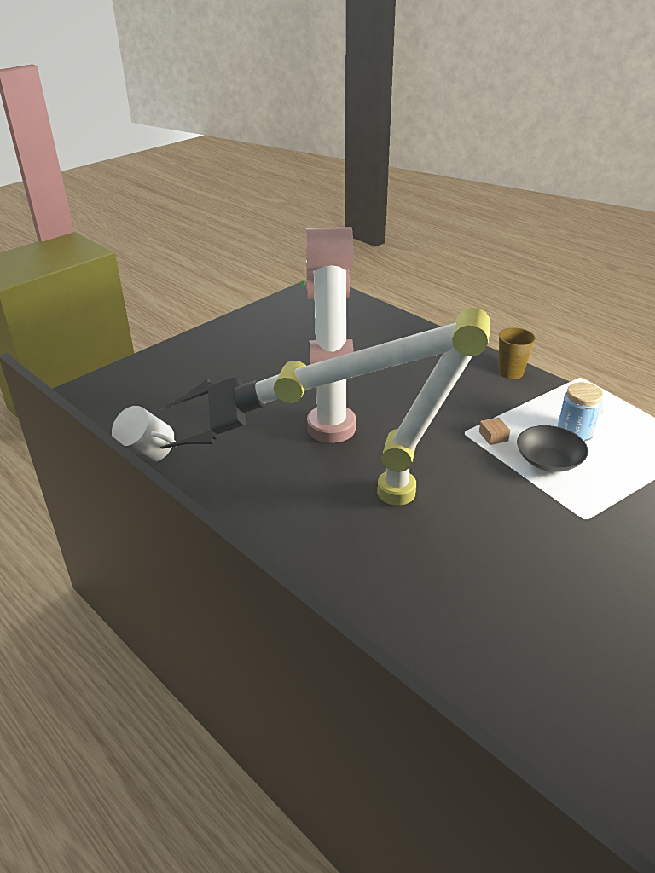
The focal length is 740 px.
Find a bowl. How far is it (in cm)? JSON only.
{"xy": [552, 448], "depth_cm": 158.8}
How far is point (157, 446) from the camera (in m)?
1.519
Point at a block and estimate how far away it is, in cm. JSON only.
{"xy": [494, 430], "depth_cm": 159.5}
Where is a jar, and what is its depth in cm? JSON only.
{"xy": [581, 409], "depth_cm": 155.4}
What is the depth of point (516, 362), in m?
1.778
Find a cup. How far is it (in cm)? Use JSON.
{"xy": [514, 351], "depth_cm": 175.6}
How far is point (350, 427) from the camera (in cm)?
160.7
